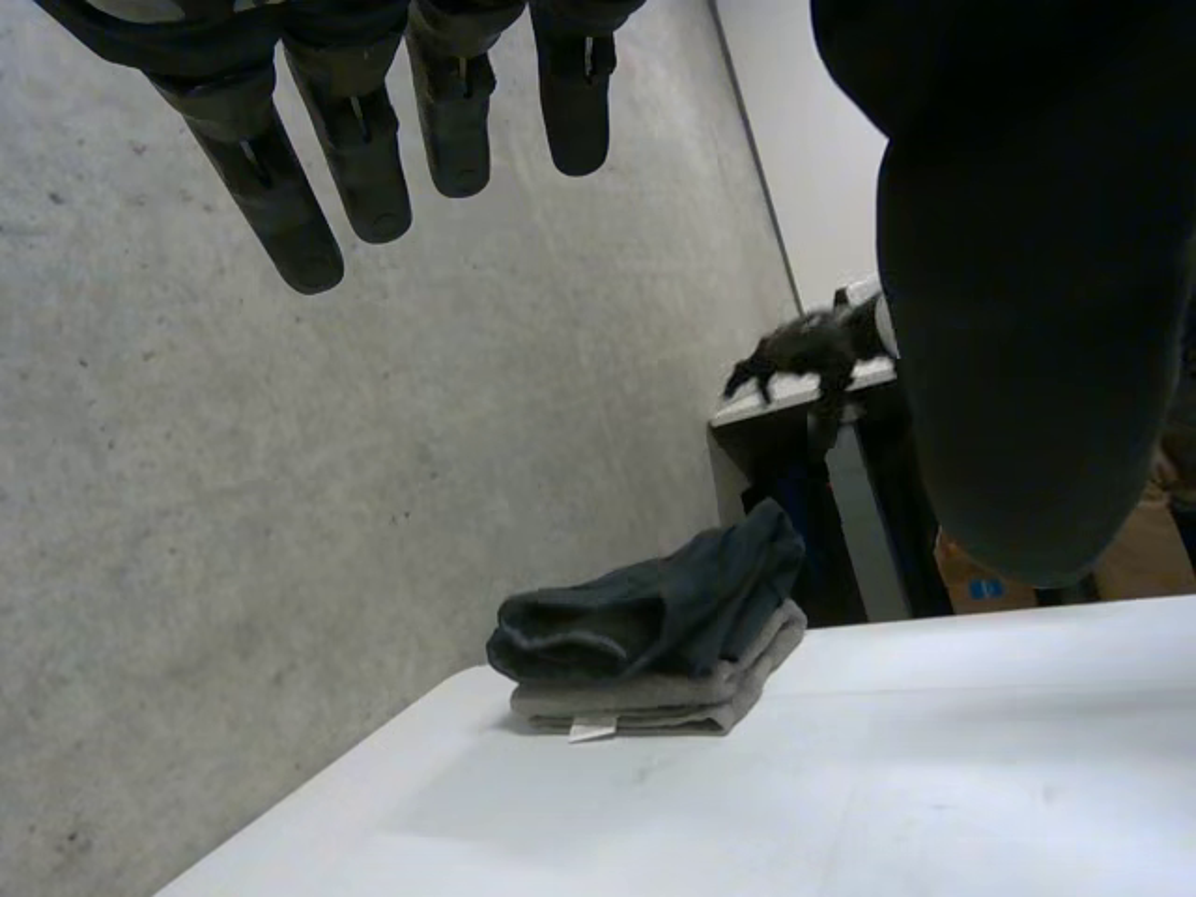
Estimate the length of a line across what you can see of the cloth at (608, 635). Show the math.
Physical size ≈ 27.8 cm
Edge pixels: (506, 674), (798, 565)
Apparent size = √((798 − 506)² + (674 − 565)²) = 312 px
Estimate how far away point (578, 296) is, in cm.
137.2
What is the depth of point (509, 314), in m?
1.183
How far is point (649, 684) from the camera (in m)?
0.571
